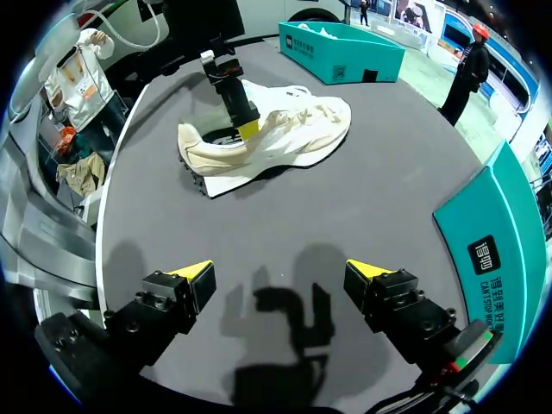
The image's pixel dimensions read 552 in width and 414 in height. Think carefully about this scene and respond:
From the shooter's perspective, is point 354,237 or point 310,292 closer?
point 310,292

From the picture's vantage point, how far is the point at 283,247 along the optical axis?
0.748 feet

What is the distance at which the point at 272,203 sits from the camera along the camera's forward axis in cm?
25.8

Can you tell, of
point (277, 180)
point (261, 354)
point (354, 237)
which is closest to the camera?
point (261, 354)

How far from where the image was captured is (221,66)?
0.11 m

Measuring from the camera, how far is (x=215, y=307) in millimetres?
193

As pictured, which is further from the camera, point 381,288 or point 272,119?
point 272,119

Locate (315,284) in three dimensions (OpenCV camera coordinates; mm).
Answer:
(43, 104, 203)

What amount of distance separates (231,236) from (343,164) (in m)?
0.21

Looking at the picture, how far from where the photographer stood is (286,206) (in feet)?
0.83

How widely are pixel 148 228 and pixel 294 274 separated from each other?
0.808 ft

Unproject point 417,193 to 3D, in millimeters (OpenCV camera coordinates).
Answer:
(234, -8, 248)

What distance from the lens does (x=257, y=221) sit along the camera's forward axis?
246mm

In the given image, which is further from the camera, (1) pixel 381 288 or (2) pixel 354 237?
(2) pixel 354 237

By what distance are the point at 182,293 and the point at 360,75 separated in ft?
1.91

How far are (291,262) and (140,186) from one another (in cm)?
32.6

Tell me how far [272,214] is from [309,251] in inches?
2.80

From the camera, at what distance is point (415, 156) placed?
0.29 meters

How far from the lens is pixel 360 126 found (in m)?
0.33

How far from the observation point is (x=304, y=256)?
0.22 meters

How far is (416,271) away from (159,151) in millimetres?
528

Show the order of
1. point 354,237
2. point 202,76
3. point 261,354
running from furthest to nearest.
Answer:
point 202,76
point 354,237
point 261,354

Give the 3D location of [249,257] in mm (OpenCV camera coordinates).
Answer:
(-38, 75, 224)
